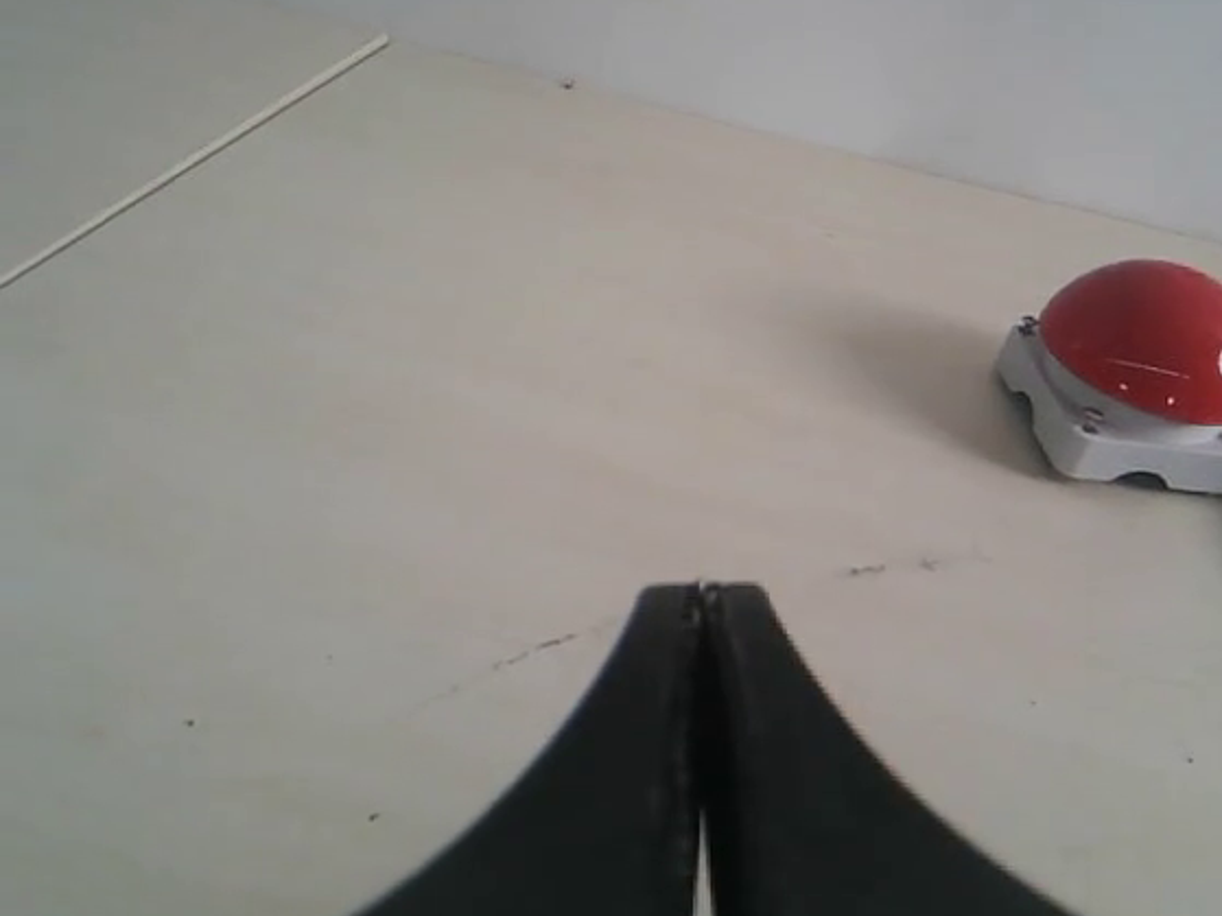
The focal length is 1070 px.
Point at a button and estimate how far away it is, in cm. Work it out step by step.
Position in the image: (1153, 344)
Edge pixels: (1123, 476), (1147, 261)
Apparent span = sqrt((1147 - 1123)**2 + (476 - 261)**2) = 216 px
Real span ~ 8.9 cm
Depth = focal length * real span / apparent span = 1070 * 8.9 / 216 = 44.1 cm
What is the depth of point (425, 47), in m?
0.734
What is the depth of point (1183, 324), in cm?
42.7
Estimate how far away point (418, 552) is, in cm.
36.1
